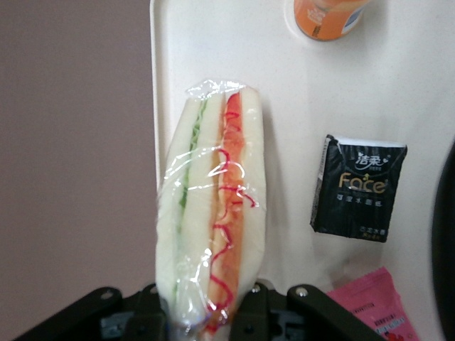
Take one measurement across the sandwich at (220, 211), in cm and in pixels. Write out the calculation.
Real size ≈ 4.9 cm
Opposite edges: (157, 209), (265, 213)
Size in the image = √((265 − 157)² + (213 − 209)²) = 108 px
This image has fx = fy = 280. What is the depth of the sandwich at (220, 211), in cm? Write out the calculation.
Depth = focal length × real size ÷ size in the image = 280 × 4.9 ÷ 108 = 12.7 cm
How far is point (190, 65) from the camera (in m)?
0.224
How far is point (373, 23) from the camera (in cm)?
20.4
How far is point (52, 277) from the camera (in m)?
0.265
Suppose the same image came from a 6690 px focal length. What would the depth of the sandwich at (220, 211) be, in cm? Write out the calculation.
Depth = focal length × real size ÷ size in the image = 6690 × 4.9 ÷ 108 = 303.5 cm
